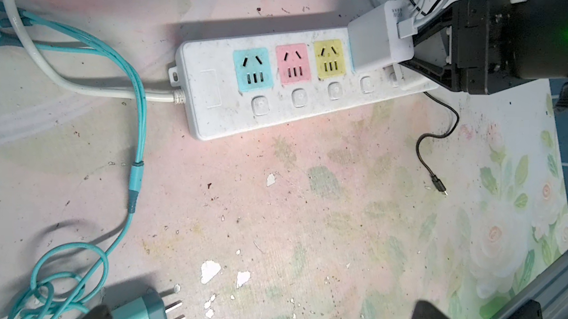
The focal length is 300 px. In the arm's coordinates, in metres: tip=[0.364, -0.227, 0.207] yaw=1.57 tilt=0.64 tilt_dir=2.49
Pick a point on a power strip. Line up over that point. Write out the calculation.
Power strip: at (251, 81)
Where the gripper would land: (174, 202)
Error right in the image ≈ 0.059 m
Error up in the image ≈ 0.098 m
Image right, in the arm's axes = (cos(yaw), sin(yaw)) = (cos(1.57), sin(1.57)) = (0.001, 1.000)
Image up, in the arm's axes = (-sin(yaw), cos(yaw)) = (-1.000, 0.001)
Move = error right * image right + error up * image up = 0.059 * (0.001, 1.000) + 0.098 * (-1.000, 0.001) = (-0.098, 0.059) m
New position = tip + move = (0.364, -0.227) + (-0.098, 0.059) = (0.266, -0.168) m
Length of the move = sqrt((-0.098)^2 + 0.059^2) = 0.114 m
Lined up before the move (within 0.02 m)? 0.114 >= 0.02, so no
